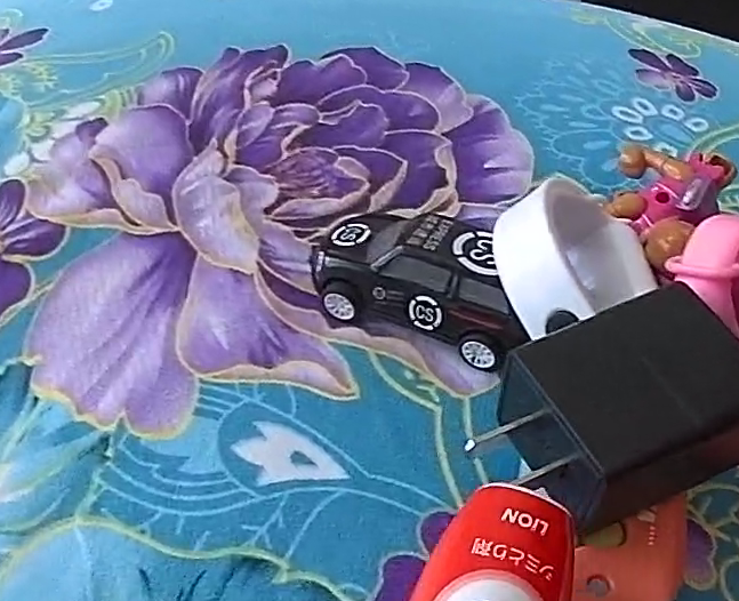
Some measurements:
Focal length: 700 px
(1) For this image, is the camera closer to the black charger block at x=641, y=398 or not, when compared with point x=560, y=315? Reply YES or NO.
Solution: YES
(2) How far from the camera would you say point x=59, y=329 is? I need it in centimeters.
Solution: 20.7 centimetres
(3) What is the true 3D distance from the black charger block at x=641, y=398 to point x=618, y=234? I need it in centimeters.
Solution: 7.8 centimetres
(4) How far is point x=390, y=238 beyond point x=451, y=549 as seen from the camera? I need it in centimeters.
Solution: 8.6 centimetres
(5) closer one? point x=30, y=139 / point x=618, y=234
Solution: point x=618, y=234
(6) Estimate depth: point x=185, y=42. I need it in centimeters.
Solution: 33.5 centimetres
